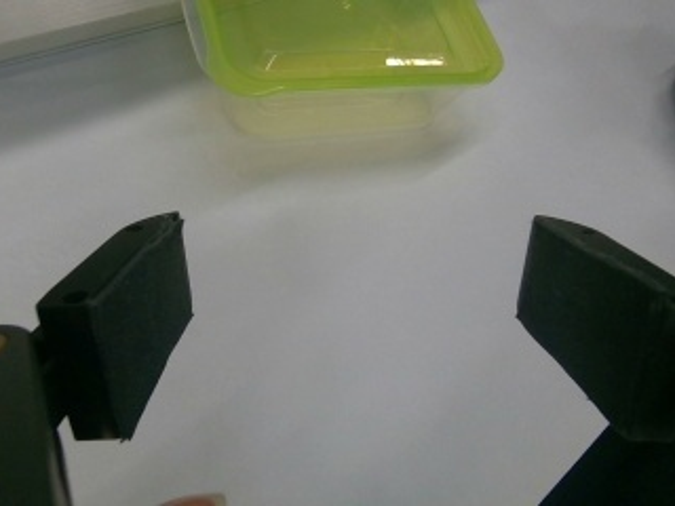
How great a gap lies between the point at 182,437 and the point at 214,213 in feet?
0.320

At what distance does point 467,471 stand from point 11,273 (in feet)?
0.669

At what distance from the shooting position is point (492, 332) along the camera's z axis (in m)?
0.229

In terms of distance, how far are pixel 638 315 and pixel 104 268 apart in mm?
91

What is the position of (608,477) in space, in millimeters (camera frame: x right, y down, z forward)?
(123, 102, 210)

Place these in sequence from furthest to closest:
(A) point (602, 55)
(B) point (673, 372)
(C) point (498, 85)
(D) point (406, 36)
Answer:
(A) point (602, 55), (C) point (498, 85), (D) point (406, 36), (B) point (673, 372)

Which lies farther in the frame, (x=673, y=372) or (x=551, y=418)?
(x=551, y=418)

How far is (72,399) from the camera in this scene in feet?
0.235

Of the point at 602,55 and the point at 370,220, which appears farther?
the point at 602,55

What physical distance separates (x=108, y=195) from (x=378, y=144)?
0.468ft

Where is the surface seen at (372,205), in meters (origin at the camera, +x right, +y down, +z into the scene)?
(0.018, -0.025, 0.240)

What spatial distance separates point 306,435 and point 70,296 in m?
0.134

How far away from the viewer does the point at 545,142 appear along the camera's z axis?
299mm

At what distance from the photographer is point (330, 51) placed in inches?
8.45

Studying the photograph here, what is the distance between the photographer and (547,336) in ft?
0.328

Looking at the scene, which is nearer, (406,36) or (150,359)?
(150,359)

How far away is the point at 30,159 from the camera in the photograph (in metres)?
0.198

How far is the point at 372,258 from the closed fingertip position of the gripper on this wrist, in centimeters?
11.6

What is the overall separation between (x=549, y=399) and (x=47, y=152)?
0.856ft

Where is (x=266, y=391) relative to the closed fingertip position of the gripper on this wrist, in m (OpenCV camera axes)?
(-0.036, 0.054, 0.074)

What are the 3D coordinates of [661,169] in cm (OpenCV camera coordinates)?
(22.3, -5.7, 31.9)

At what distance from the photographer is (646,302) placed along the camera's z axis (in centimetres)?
7.7

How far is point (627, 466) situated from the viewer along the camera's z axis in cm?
21.4

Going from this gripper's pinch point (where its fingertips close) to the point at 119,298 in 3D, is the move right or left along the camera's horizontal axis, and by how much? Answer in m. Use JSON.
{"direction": "left", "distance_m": 0.043}

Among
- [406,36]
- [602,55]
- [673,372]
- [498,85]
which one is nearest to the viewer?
[673,372]

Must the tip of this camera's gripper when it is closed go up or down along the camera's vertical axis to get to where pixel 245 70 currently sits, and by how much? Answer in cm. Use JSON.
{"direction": "up", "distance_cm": 7.8}

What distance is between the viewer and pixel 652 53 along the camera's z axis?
0.382 m
